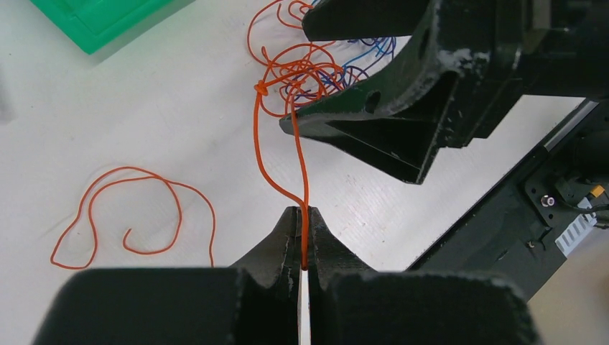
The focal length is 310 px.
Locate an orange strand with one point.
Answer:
(281, 144)

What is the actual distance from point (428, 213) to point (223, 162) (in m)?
0.226

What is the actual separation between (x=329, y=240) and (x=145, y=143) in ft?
0.821

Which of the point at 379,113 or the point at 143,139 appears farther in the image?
the point at 143,139

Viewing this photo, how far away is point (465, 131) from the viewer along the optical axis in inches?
4.23

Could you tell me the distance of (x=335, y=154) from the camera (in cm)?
32.3

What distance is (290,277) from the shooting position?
0.068m

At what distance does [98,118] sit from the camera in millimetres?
280

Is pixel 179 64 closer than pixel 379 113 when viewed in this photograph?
No

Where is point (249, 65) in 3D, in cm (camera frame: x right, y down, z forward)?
(-5.5, -10.6, 30.4)

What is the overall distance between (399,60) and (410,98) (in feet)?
0.053

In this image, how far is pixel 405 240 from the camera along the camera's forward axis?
33.9 centimetres

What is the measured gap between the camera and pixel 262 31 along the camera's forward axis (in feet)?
1.004

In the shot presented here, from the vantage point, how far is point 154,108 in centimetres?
28.9

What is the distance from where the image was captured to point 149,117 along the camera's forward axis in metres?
0.289

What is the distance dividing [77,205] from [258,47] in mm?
222

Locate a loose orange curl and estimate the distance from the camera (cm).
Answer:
(180, 213), 29.6 cm

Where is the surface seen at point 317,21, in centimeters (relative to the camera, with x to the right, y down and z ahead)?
(0.7, -8.9, 18.3)

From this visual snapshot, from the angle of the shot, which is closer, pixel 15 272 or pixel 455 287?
pixel 455 287
